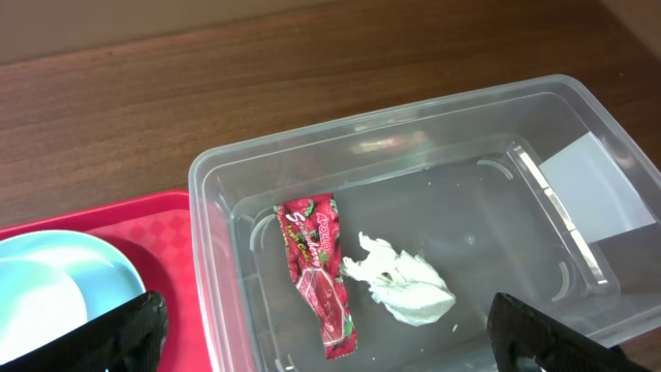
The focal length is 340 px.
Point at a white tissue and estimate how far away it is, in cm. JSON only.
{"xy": [403, 284], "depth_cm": 26.3}
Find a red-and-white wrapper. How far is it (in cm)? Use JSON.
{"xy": [321, 270], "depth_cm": 28.1}
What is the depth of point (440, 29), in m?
0.440
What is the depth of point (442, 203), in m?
0.328
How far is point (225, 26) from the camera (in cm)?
42.2
